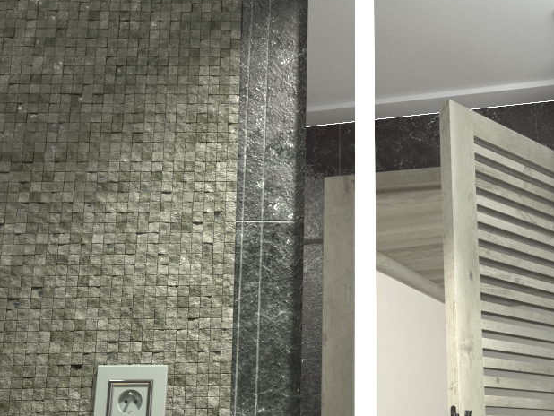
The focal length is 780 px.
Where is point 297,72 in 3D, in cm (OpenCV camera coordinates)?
(4, -28, 161)

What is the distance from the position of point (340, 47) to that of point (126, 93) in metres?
0.43

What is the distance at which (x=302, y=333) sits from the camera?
141cm

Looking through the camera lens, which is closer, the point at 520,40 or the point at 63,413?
the point at 63,413

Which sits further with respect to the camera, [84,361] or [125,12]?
[125,12]

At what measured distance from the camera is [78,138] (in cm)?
160

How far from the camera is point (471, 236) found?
143 centimetres

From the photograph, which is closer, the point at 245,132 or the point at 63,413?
the point at 63,413

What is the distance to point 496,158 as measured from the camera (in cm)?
148

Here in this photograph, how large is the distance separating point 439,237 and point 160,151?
57 cm

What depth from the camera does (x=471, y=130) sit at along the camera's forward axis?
150cm

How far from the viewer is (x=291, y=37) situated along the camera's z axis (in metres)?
1.64

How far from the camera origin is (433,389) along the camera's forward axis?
53.4 inches

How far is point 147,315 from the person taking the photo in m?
1.48

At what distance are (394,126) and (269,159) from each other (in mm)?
254

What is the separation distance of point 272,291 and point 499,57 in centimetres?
65

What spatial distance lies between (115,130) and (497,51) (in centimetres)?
77

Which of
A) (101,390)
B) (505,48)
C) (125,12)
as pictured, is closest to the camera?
(101,390)

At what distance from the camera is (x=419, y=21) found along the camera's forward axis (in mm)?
1575

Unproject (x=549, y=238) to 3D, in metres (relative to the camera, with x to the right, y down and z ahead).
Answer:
(0.51, 0.06, 1.42)

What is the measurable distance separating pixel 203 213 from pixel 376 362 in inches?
17.2

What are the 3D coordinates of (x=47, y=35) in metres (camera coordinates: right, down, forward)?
(-0.45, -0.34, 1.67)

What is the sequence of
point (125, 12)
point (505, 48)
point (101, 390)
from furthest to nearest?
point (125, 12) → point (505, 48) → point (101, 390)
